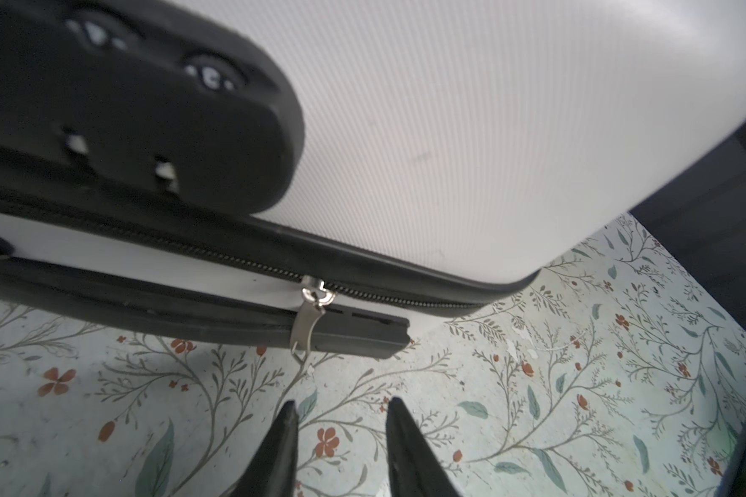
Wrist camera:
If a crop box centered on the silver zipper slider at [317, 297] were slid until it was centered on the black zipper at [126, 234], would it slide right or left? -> left
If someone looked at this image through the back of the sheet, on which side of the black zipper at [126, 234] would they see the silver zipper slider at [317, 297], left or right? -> left
